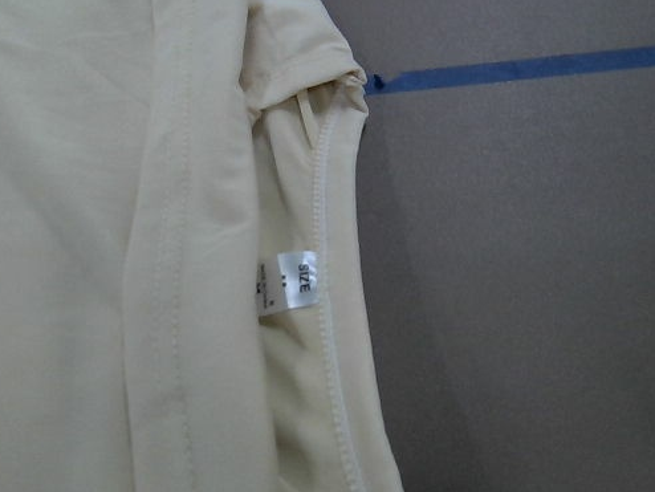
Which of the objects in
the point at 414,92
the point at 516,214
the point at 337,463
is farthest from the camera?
the point at 414,92

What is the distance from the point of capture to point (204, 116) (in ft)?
0.768

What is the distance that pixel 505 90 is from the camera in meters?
0.246

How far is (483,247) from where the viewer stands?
0.725ft

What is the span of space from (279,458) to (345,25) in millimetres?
180

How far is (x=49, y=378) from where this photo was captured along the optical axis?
0.696ft

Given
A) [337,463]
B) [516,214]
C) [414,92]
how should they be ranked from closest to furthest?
[337,463] → [516,214] → [414,92]

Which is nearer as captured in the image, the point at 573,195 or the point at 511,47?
the point at 573,195

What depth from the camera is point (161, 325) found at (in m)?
0.202

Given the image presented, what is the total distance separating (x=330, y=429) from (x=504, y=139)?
0.421ft

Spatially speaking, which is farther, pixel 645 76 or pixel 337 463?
pixel 645 76

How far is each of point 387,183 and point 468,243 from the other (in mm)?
38

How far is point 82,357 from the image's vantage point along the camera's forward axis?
0.215 metres

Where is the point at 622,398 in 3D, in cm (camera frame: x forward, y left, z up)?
(19.7, -9.5, -4.9)

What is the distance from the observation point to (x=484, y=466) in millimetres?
193

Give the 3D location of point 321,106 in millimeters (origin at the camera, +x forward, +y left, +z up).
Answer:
(241, 2, 55)

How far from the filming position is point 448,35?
260mm

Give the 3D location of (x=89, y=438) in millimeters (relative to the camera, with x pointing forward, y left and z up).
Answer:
(204, 78, -63)

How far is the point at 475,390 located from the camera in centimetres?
20.2

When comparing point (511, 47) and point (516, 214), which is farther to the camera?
point (511, 47)

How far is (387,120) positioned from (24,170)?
14.7 cm

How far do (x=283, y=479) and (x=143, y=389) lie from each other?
0.172ft

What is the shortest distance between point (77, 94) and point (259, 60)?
8.0 cm
